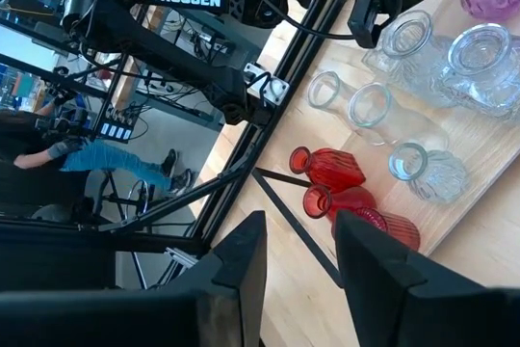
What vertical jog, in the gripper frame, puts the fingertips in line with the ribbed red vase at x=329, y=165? Down 0.084 meters.
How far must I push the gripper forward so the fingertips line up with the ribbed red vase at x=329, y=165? Roughly 0.304 meters.
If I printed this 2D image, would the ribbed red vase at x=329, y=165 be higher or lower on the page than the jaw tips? Higher.
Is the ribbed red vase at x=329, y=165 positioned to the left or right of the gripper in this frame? Right.
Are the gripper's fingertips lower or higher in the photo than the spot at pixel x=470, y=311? Higher.
